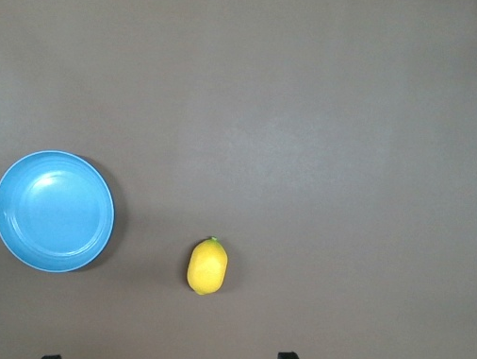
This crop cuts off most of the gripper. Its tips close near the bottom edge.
In the gripper's forward direction, the gap from the tips to the lemon measures 387 mm.
For the fingers to line up with the lemon, the hand should shift 32 mm to the right.
